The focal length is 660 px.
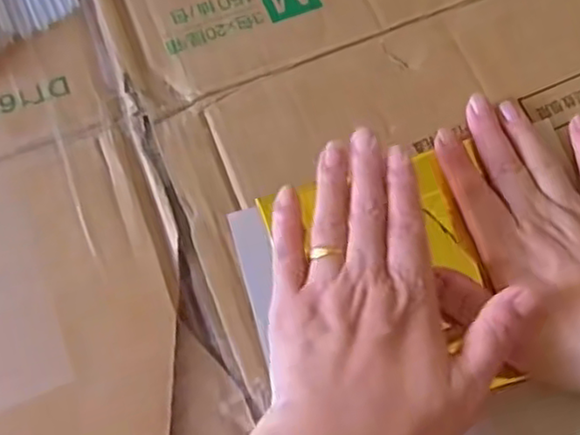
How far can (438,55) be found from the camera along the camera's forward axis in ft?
1.283

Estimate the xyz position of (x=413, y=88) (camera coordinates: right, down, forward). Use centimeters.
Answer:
(7.6, -7.8, 38.7)

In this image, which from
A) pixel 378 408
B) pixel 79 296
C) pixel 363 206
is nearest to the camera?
pixel 378 408

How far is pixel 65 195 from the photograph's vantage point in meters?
0.386

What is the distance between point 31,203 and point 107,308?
0.248 ft

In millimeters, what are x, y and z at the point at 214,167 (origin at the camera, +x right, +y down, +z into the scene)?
(-40, -30, 383)

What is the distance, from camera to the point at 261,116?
391 millimetres

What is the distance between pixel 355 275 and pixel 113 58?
0.212 meters

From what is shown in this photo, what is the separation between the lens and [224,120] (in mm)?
391

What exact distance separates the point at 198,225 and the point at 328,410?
0.464ft

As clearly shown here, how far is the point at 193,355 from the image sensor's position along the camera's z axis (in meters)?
0.353

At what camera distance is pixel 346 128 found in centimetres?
38.4

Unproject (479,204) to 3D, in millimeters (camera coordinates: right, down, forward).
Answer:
(102, -7, 343)

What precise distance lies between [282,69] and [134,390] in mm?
191

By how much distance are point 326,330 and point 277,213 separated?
2.66 inches

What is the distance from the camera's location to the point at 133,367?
351 millimetres

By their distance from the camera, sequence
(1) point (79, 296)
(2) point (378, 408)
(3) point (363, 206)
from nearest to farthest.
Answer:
(2) point (378, 408)
(3) point (363, 206)
(1) point (79, 296)

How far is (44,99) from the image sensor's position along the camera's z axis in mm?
409

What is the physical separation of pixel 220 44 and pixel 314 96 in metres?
0.068

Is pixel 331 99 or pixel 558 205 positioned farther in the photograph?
pixel 331 99

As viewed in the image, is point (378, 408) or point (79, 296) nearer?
point (378, 408)

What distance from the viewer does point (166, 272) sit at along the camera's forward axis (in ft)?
1.201
